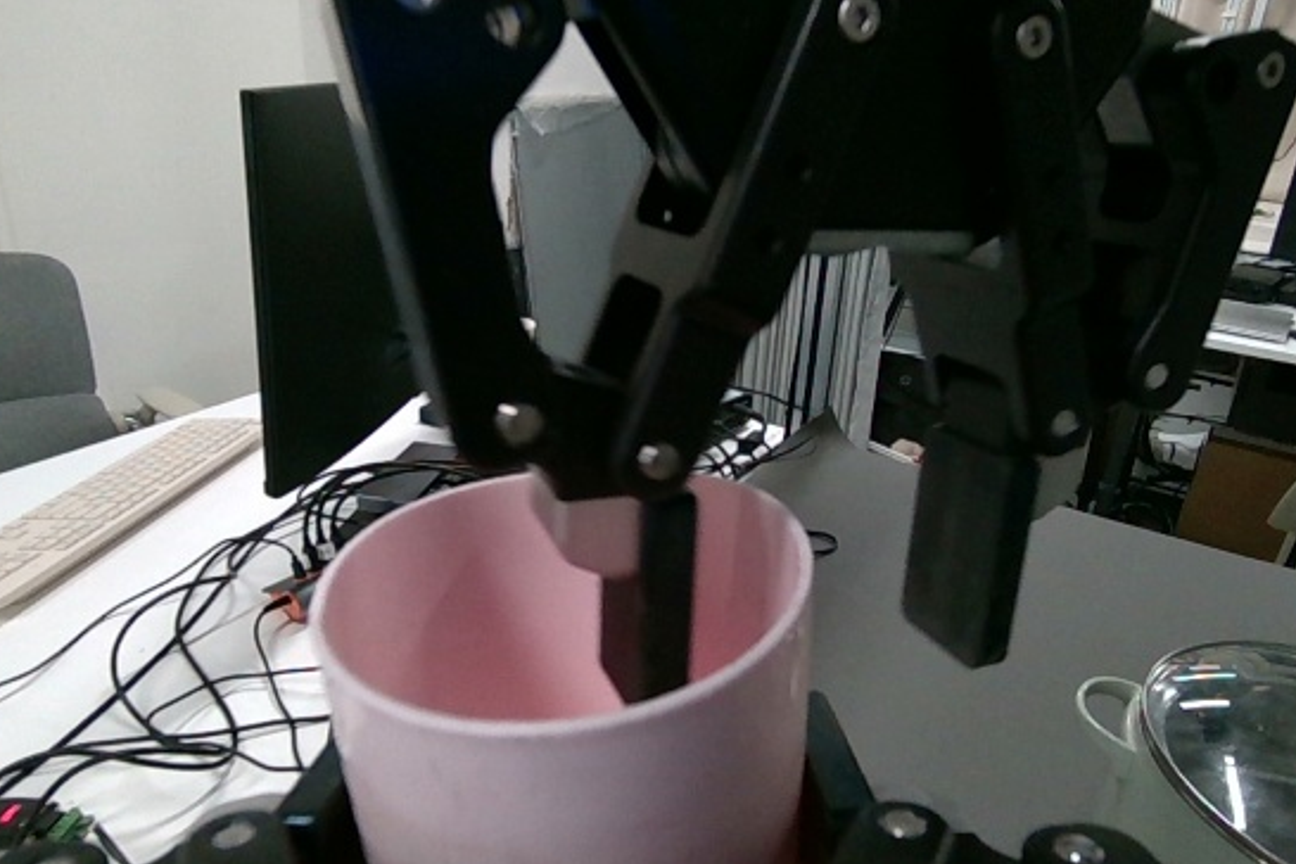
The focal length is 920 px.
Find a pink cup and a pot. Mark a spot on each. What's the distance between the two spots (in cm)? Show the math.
Pink cup: pixel (561, 836), depth ≈ 9.3 cm
Pot: pixel (1256, 758), depth ≈ 50.8 cm
Gap in the image plane ≈ 37.3 cm
Depth gap = 50.8 - 9.3 = 41.5 cm
Distance = √(gap in the image plane² + depth gap²) = √(37.3² + 41.5²) = 55.8 cm
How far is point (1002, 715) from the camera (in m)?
0.76
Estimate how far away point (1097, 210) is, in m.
0.15
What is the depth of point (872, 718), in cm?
74.5
